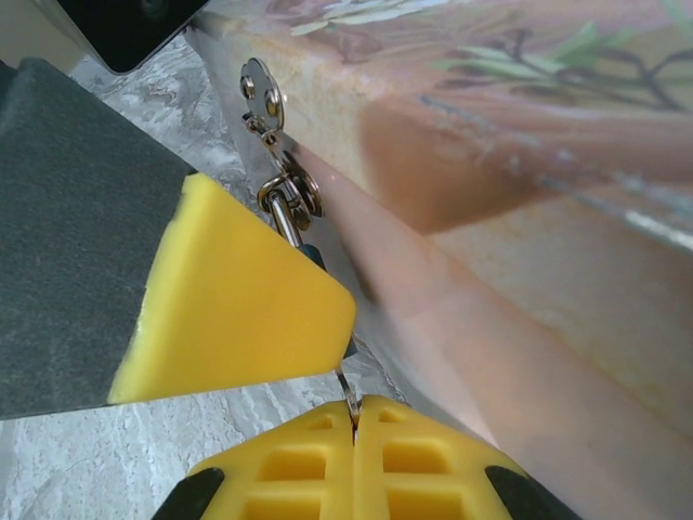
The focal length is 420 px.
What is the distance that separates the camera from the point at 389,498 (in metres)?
0.057

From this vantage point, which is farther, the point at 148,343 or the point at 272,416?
the point at 272,416

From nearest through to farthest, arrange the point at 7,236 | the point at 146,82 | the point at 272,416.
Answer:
the point at 7,236 → the point at 272,416 → the point at 146,82

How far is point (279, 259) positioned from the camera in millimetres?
70

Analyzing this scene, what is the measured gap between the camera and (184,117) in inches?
15.23

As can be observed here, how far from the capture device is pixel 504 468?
0.062 meters

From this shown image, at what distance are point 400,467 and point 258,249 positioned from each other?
44 millimetres

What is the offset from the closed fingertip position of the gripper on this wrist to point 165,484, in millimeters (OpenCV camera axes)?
(-84, 67, 98)

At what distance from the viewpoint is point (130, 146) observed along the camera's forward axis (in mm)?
61

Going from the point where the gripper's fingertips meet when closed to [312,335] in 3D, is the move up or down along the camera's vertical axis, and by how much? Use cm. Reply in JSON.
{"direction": "up", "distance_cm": 2.2}

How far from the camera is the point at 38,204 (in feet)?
0.185

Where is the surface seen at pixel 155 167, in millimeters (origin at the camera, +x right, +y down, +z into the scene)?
(-28, -14, 61)

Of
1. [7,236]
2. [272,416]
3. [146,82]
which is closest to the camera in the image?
[7,236]

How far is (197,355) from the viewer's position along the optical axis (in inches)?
2.38

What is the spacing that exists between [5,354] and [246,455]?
0.036 meters

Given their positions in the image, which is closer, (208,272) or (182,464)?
(208,272)

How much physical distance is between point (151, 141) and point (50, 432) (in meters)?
0.247

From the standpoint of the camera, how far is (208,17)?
0.125 metres

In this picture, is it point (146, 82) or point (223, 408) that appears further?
point (146, 82)

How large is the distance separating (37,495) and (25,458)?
1.08 inches

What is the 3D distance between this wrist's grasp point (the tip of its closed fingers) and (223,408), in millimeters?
129

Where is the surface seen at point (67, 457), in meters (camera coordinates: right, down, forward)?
(-0.147, 0.104, 0.220)

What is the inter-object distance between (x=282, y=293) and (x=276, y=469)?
3.1 cm

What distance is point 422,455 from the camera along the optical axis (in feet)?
0.237

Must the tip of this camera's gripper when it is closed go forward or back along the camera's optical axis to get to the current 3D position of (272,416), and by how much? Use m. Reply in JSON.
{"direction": "forward", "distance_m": 0.097}

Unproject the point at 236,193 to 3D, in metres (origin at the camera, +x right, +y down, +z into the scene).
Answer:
(-0.077, -0.046, 0.291)
